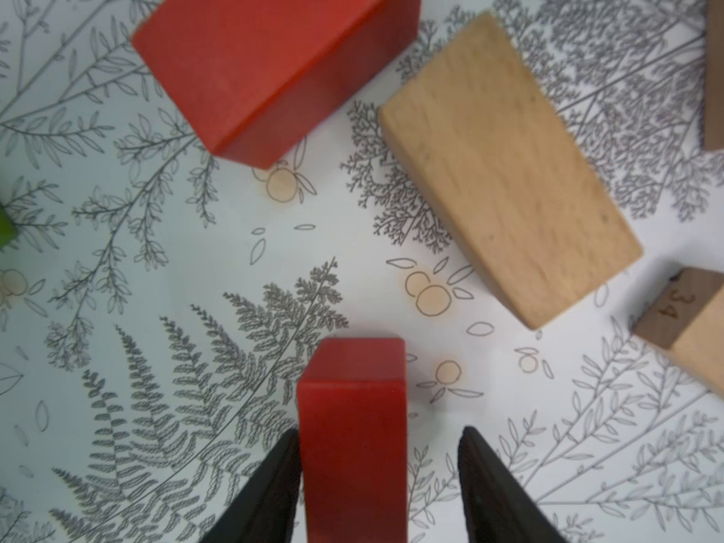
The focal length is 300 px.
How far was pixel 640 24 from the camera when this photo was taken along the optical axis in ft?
0.260

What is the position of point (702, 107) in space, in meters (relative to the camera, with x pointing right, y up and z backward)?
(0.096, 0.043, -0.081)

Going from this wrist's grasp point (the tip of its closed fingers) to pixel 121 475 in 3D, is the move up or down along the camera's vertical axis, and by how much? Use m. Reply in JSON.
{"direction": "down", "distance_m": 0.026}

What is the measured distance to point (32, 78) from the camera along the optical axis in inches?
4.00

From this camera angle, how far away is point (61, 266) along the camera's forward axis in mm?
112

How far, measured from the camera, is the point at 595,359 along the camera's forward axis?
9.6 cm

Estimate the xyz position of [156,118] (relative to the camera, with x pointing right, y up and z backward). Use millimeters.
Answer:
(-65, 45, -99)

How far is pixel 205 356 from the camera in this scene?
4.42 inches

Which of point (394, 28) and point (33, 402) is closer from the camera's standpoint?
point (394, 28)

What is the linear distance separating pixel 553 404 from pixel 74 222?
173 millimetres

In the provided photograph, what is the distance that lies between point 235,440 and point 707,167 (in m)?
0.175

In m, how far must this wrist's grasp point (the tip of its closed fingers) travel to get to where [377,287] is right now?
0.045

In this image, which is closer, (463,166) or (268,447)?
(463,166)

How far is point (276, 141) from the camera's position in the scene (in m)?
0.083

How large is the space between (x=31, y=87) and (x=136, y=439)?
4.69 inches

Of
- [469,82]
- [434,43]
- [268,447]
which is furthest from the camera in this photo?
[268,447]

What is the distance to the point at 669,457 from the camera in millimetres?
99

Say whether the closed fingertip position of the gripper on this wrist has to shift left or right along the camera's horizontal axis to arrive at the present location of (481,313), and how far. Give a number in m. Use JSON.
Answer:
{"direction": "right", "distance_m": 0.034}

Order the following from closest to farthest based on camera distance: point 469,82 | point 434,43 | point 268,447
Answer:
point 469,82 → point 434,43 → point 268,447

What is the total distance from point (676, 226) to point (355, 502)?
11.9 centimetres

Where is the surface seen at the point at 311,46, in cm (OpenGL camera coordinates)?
(-1.0, 4.4, -6.3)

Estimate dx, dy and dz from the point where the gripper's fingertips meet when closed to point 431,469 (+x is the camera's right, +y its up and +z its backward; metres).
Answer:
(0.021, -0.017, -0.014)

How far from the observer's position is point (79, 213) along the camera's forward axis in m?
0.108

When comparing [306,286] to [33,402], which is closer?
[306,286]

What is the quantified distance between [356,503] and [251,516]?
29 mm

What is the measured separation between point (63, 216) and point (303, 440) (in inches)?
4.29

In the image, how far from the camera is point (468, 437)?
0.089 metres
